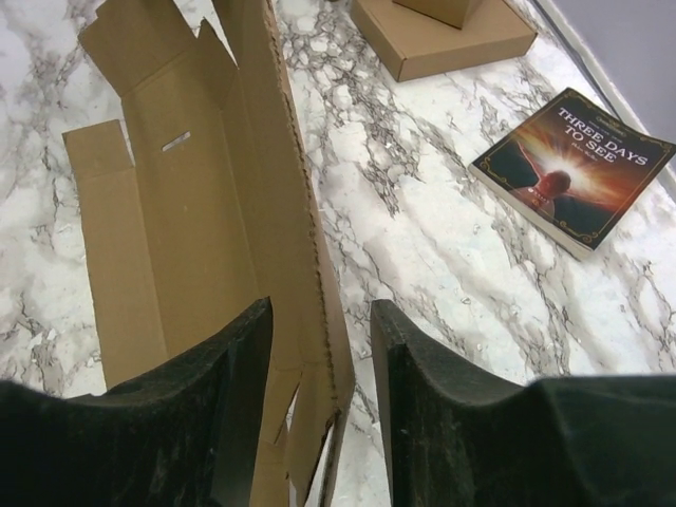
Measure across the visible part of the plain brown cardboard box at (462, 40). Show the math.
True size ≈ 21.5 cm
Opposite edges: (368, 40), (532, 40)
Size in pixels = 532 - 368 = 164 px
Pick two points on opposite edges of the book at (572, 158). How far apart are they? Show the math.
True size ≈ 14.2 cm
Opposite edges: (526, 121), (629, 205)
Size in pixels = sqrt((629 - 526)^2 + (205 - 121)^2) = 133 px
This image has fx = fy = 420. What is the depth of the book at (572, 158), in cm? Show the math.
Depth = focal length * true size / size in pixels = 420 * 14.2 / 133 = 44.8 cm
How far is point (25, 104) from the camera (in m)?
0.409
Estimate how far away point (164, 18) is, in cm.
28.6
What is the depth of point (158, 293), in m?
0.292
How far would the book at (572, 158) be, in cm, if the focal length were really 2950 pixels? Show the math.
Depth = focal length * true size / size in pixels = 2950 * 14.2 / 133 = 315.0 cm
